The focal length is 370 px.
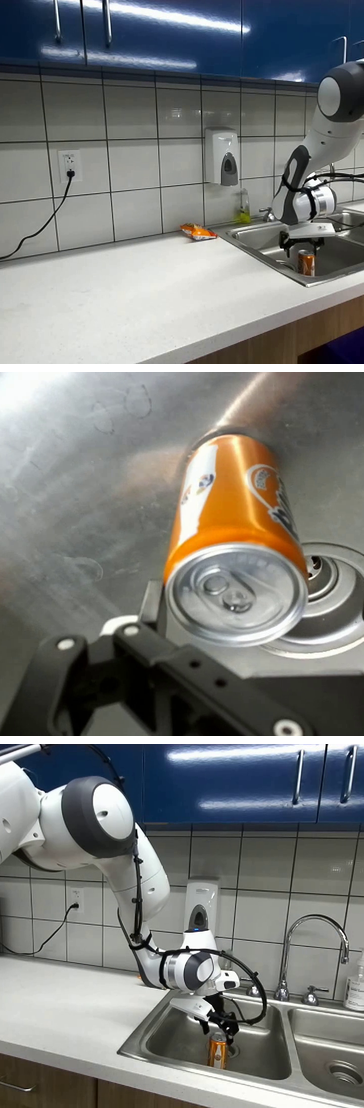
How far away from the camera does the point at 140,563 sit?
26.7 centimetres

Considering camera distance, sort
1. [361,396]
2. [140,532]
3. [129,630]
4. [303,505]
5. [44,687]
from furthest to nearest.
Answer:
[140,532] → [303,505] → [361,396] → [129,630] → [44,687]

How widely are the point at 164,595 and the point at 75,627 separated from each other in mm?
181

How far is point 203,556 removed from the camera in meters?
0.14

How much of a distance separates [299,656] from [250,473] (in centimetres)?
20.1

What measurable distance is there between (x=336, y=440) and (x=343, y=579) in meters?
0.12

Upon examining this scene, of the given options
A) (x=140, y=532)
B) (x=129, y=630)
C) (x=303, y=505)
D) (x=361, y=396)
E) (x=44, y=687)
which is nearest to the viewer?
(x=44, y=687)

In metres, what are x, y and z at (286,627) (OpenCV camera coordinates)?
(0.042, 0.030, 0.147)

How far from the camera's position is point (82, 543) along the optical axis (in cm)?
26.0

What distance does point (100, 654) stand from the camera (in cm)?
10.9

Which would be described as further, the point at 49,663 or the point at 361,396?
the point at 361,396

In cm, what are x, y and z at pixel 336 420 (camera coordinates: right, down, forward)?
(8.3, -7.2, 19.4)

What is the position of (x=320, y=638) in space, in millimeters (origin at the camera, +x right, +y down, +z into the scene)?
(115, 71, 303)

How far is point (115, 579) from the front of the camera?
27.7 centimetres

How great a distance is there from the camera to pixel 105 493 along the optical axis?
0.24 meters

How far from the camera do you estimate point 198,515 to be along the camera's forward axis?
0.15 m

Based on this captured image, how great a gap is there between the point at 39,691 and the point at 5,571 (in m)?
0.20

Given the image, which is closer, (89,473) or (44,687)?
(44,687)

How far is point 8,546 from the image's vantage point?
0.26m

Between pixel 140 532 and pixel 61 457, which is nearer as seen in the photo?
pixel 61 457

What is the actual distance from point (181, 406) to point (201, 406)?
11 millimetres

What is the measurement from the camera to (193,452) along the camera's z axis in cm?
21.3
